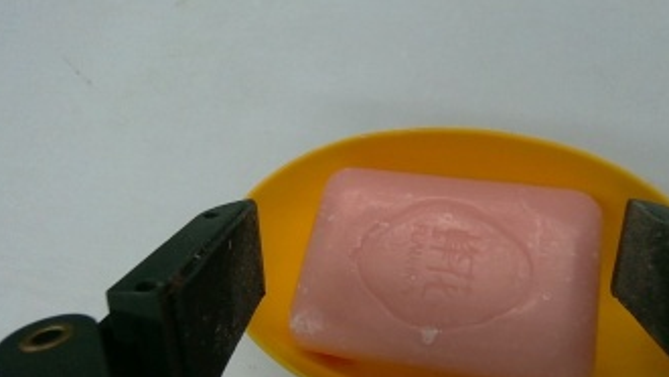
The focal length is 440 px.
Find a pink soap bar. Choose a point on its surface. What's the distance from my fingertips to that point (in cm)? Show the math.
Where the fingertips would meet: at (435, 232), depth: about 11.2 cm
Pink soap bar: at (447, 286), depth: about 10.8 cm
Forward = object depth - fingertip depth = 10.8 - 11.2 = -0.4 cm
Right of the fingertips: about 0.2 cm
Down from the fingertips: about 1.3 cm
Total distance = sqrt(forward^2 + right^2 + down^2) = sqrt((-0.4)^2 + 0.2^2 + 1.3^2) = 1.4 cm
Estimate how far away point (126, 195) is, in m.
0.212
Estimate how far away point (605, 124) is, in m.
0.175
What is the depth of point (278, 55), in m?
0.224
